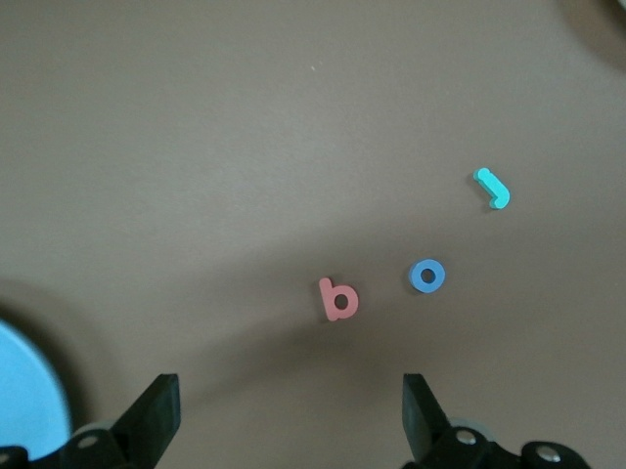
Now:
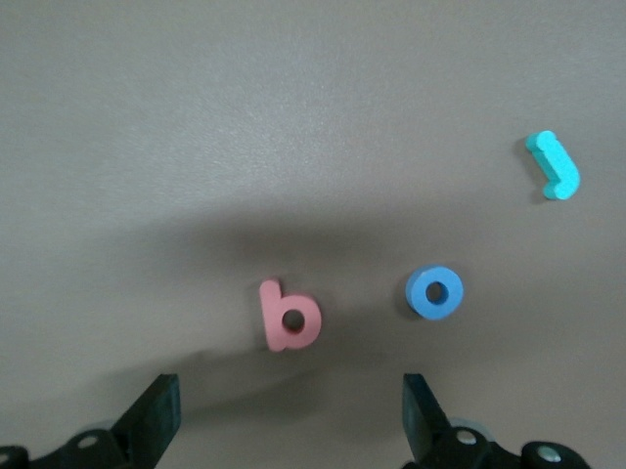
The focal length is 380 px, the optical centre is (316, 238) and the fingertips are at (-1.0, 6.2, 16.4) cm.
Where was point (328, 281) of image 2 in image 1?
[359, 276]
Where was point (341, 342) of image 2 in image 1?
[372, 313]
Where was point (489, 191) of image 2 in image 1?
[454, 208]
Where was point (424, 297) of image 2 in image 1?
[420, 279]
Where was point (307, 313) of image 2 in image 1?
[349, 295]
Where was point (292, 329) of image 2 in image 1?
[341, 306]
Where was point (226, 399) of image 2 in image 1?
[304, 354]
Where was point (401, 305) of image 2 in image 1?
[407, 286]
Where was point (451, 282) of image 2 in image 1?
[436, 268]
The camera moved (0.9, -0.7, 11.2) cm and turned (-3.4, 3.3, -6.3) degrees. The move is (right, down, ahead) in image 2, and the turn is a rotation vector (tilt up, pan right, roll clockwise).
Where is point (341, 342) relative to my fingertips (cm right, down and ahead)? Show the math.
Same point in image 1: (372, 313)
Lens distortion: small
Without the rotation = (372, 313) rotated by (3.4, -3.3, 6.3) degrees = (342, 294)
Parallax in y = 294 - 342 = -48 px
Pixels from centre = 294 - 238 = 56 px
Depth = (focal length * move down - pixels from centre * move ahead) / parallax = (380 * (-0.7) - 56 * 11.2) / (-48) = (-266 - 627.2) / (-48) = -893.2 / (-48) = 18.6 cm
Right of the camera = (x - centre x) * depth / focal length = (341 - 316) * 18.6 / 380 = 1.2 cm
Down from the camera = (y - centre y) * depth / focal length = (342 - 238) * 18.6 / 380 = 5.1 cm
Offset = (right, down, depth) - fingertips = (1.2, 5.1, 18.6) - (-1.0, 6.2, 16.4) = (2.2, -1.1, 2.2) cm
Between the fingers? no
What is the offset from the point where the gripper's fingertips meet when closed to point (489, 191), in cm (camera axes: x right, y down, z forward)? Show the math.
Same point in image 1: (454, 208)
Lens distortion: small
Without the rotation = (454, 208) rotated by (3.4, -3.3, 6.3) degrees = (434, 200)
Parallax in x = 434 - 489 = -55 px
Pixels from centre = 434 - 316 = 118 px
Depth = (focal length * move right - pixels from centre * move ahead) / parallax = (380 * 0.9 - 118 * 11.2) / (-55) = (342 - 1321.6) / (-55) = -979.6 / (-55) = 17.8 cm
Right of the camera = (x - centre x) * depth / focal length = (489 - 316) * 17.8 / 380 = 8.1 cm
Down from the camera = (y - centre y) * depth / focal length = (191 - 238) * 17.8 / 380 = -2.2 cm
Offset = (right, down, depth) - fingertips = (8.1, -2.2, 17.8) - (-1.0, 6.2, 16.4) = (9.1, -8.4, 1.4) cm
Between the fingers? no
